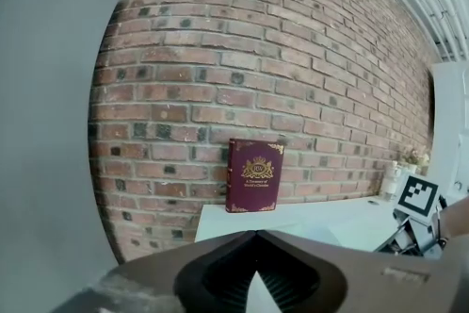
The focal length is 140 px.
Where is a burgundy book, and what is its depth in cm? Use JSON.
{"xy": [254, 162], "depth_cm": 39.7}
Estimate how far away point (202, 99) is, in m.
0.380
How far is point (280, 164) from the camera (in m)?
0.419
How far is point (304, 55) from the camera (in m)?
0.416
